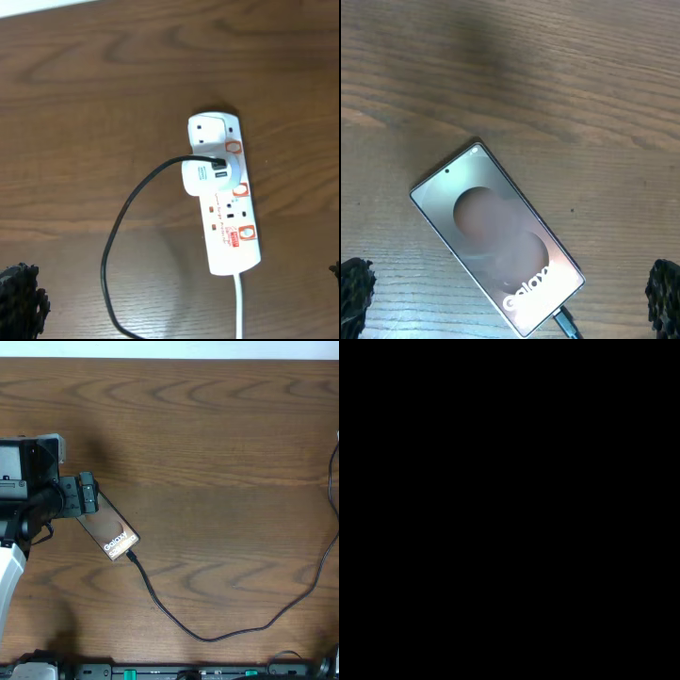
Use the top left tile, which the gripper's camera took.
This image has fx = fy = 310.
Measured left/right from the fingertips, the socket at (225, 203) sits 6 cm to the right.
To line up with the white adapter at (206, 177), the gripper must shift right.
